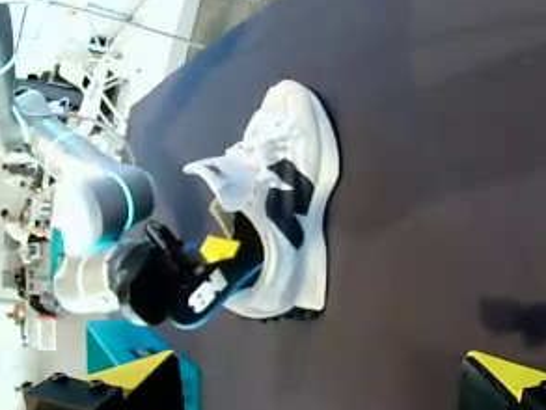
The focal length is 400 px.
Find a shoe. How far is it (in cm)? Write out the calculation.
Location: (274, 177)
Opposite edges: (250, 123), (308, 309)
Span in the image = √((308 - 250)² + (309 - 123)²) = 195 px
Real span ≈ 22.3 cm
Distance = focal length × real span / span in the image = 400 × 22.3 / 195 = 45.7 cm
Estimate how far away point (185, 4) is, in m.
2.83
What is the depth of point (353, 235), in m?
0.43
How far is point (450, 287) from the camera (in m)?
0.34
